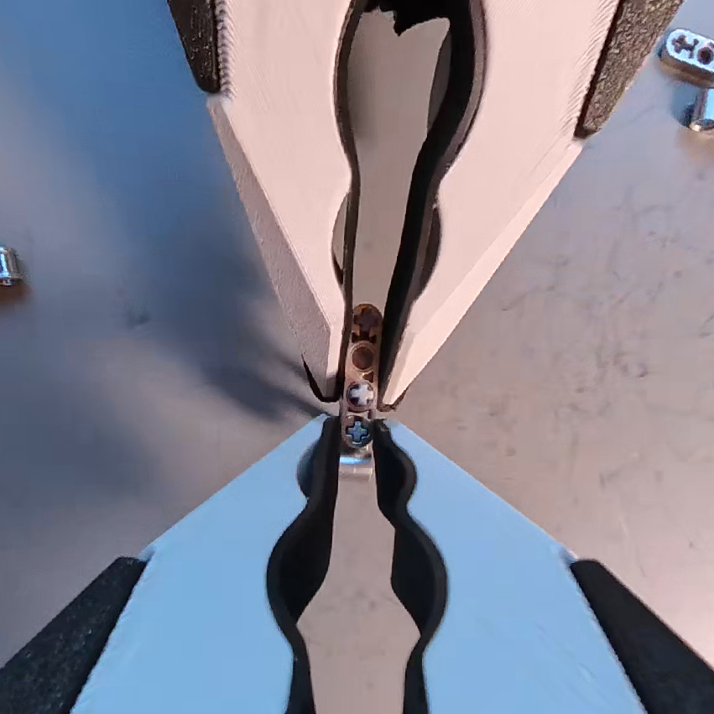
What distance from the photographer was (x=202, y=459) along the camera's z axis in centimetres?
18.6

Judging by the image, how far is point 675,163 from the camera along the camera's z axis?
0.669ft

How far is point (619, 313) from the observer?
0.646ft

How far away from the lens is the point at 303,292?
5.43 inches

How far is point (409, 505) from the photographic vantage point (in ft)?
0.342

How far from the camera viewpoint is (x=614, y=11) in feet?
0.391

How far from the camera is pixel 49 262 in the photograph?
7.55 inches

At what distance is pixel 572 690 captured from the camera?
0.070m

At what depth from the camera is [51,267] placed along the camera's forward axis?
192 millimetres
